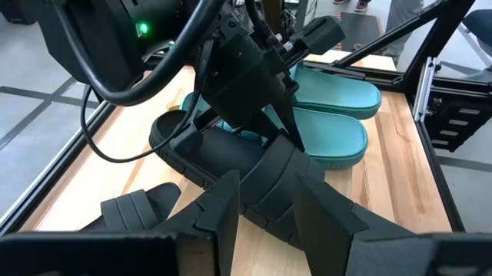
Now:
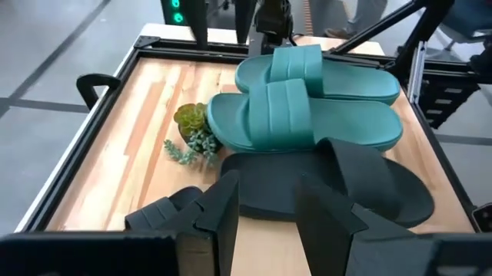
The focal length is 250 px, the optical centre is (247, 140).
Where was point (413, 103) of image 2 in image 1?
[418, 121]
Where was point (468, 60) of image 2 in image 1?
[491, 80]
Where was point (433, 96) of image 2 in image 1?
[446, 116]
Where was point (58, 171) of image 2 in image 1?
[56, 157]
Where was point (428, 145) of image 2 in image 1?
[427, 166]
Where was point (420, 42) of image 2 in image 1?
[429, 58]
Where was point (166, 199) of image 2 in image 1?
[142, 192]
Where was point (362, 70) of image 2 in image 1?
[344, 81]
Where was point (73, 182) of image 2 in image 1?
[68, 168]
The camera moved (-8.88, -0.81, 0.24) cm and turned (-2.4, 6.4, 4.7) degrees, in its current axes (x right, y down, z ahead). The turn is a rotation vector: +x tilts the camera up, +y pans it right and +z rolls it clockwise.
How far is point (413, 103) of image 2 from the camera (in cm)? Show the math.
Match in image 1: (418, 121)
Lens distortion: small
Corrected for the turn = (418, 121) rotated by (2.4, -6.4, -4.7) degrees = (378, 100)
Disparity in x = 378 − 413 = -35 px
Pixels from centre = 378 − 247 = 131 px
Depth = (focal length × move right − pixels from centre × move ahead) / disparity = (250 × (-8.88) − 131 × 0.24) / (-35) = (-2220 − 31.44) / (-35) = -2251.44 / (-35) = 64.3 cm
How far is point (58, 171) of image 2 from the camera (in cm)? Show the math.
Match in image 1: (56, 157)
Lens distortion: small
Corrected for the turn = (56, 157) rotated by (2.4, -6.4, -4.7) degrees = (10, 166)
Disparity in x = 10 − 58 = -48 px
Pixels from centre = 10 − 247 = -237 px
Depth = (focal length × move right − pixels from centre × move ahead) / disparity = (250 × (-8.88) − (-237) × 0.24) / (-48) = (-2220 − (-56.88)) / (-48) = -2163.12 / (-48) = 45.1 cm
